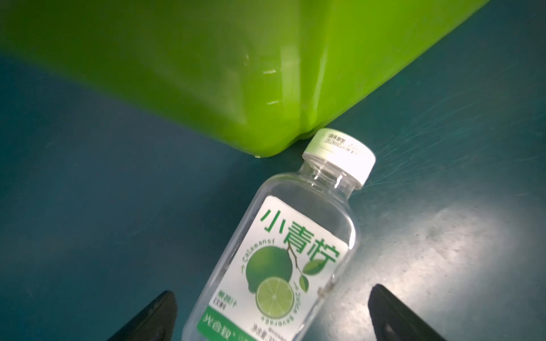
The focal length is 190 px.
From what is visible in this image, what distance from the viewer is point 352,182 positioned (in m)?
0.102

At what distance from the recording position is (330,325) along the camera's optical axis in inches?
5.64

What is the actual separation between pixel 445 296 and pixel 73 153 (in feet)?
1.042

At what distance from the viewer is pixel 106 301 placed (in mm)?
172

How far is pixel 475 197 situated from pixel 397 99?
0.079 metres

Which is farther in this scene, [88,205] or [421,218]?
[88,205]

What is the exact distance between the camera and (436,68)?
12.9cm

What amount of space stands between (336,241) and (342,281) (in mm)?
60

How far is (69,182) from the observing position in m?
0.174

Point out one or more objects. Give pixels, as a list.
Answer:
- clear lime-juice bottle (283, 259)

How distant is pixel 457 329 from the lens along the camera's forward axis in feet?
0.430

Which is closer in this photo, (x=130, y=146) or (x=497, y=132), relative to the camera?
(x=497, y=132)

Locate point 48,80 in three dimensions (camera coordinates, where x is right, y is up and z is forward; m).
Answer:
(-0.202, 0.089, 0.174)

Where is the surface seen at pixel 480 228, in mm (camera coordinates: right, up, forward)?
(141, -27, 127)

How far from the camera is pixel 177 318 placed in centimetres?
16.2

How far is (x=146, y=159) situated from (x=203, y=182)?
0.055 metres

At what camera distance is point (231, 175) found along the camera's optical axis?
0.151 m

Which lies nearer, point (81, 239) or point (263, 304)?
point (263, 304)
